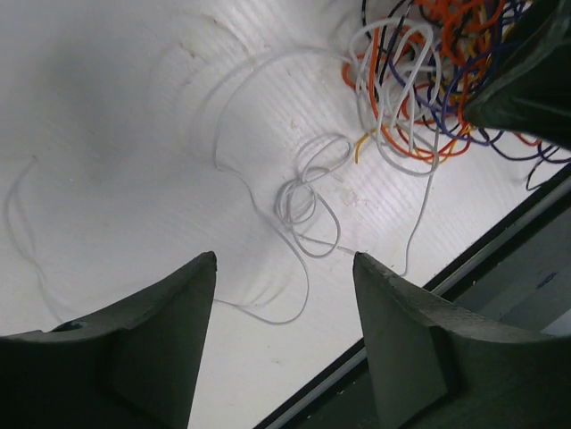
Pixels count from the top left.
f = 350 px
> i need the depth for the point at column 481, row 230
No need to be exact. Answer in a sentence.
The point at column 481, row 230 appears at a camera distance of 10in.
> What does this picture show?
It shows a tangle of thin, colorful cords or wires on a pale surface, with dark gripper fingers reaching in from the bottom edge.
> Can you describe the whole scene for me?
A pale, smooth surface fills most of the view, with loose white strands curling across it and a dense tangle of orange, blue and white strands at the upper right. Two dark gripper fingers come in from the bottom, and another dark shape juts in at the right. A dark strip runs diagonally along the lower right edge of the pale surface.
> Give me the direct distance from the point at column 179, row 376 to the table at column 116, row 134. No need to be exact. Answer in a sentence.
The table at column 116, row 134 lies at a distance from the point at column 179, row 376 of about 5in.
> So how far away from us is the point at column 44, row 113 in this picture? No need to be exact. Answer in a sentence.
The distance between the lens and the point at column 44, row 113 is 6in.
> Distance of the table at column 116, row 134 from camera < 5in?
No
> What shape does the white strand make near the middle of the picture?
It curls into a loose bundle of overlapping loops.
